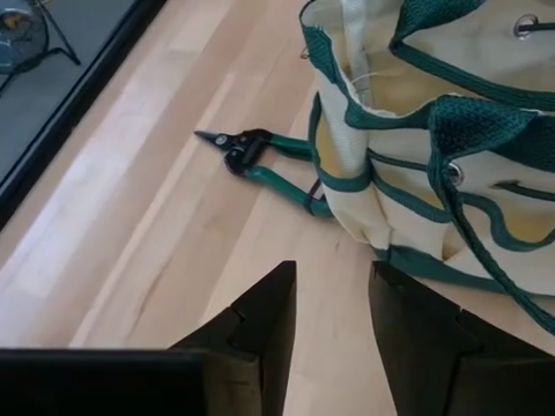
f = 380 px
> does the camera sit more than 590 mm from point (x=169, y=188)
no
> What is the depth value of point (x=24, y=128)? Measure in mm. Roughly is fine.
2042 mm
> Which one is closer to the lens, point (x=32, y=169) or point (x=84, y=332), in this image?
point (x=84, y=332)
